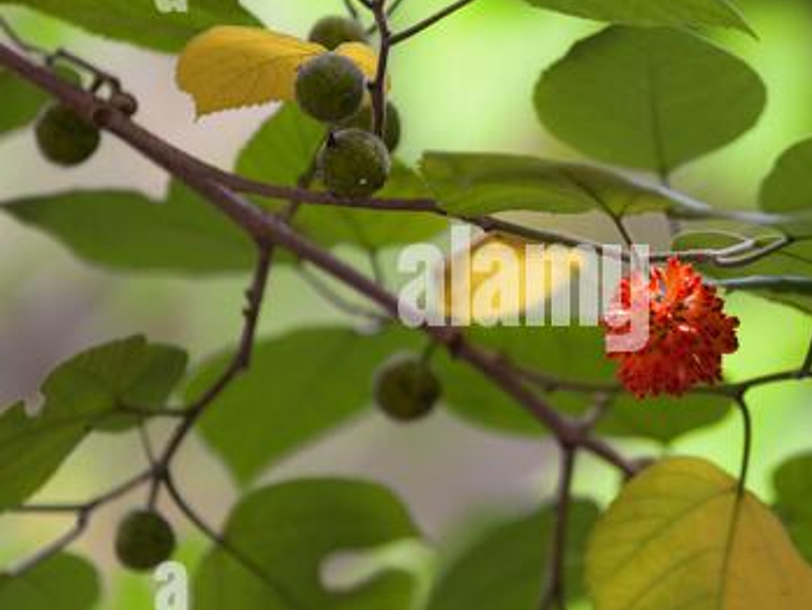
the depth at the brown branch @ <557, 552>? Use millimetres. -> 594 mm.
How far away does the green unripe fruit @ <329, 87> sit from the point where this was shot? Use millimetres. -> 481 mm.
Guess how far the round green fruit @ <354, 164> is from the lens. Use millimetres. -> 480 mm.
Who's farther from the camera here, pixel <282, 583> or the yellow leaf @ <701, 564>? -> Pixel <282, 583>.
